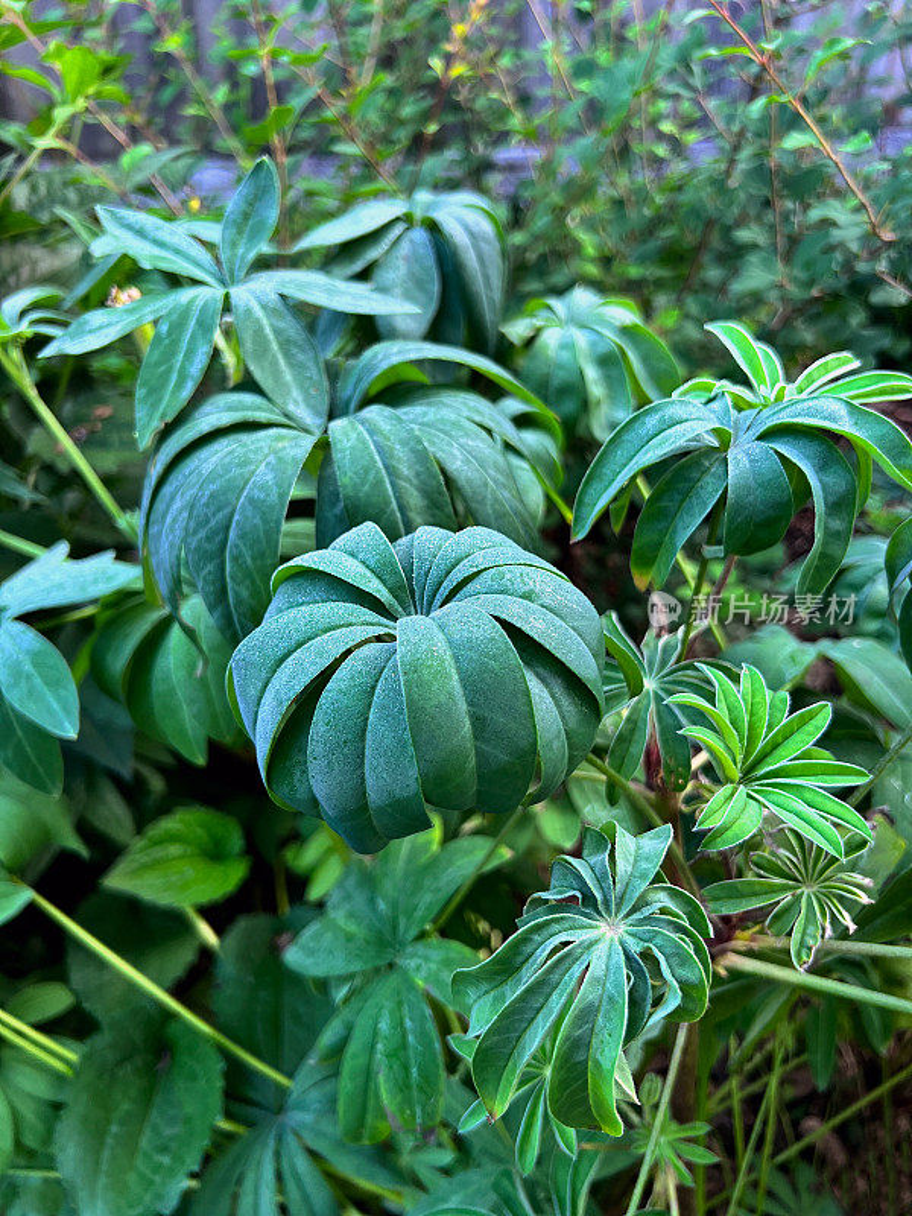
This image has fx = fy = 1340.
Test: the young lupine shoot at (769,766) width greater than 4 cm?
Yes
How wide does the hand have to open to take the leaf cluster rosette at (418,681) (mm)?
Around 74 mm
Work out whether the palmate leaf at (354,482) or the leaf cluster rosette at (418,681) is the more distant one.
The palmate leaf
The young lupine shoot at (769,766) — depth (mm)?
Around 297 mm
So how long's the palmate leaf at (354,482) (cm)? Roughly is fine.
Around 11 cm
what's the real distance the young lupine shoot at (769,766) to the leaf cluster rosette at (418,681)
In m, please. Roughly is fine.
Around 0.09 m
